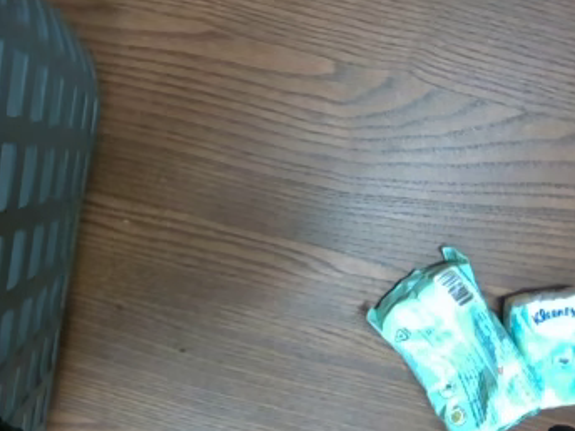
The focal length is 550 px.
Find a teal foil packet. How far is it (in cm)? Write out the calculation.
Position in the image: (432, 316)
Edge pixels: (408, 275), (511, 425)
Apparent size = √((511 − 408)² + (425 − 275)²) = 182 px
Real size ≈ 11.7 cm
Depth = focal length × real size / apparent size = 550 × 11.7 / 182 = 35.4 cm
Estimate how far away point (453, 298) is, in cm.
35.5
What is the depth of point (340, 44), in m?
0.356
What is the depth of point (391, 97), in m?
0.361
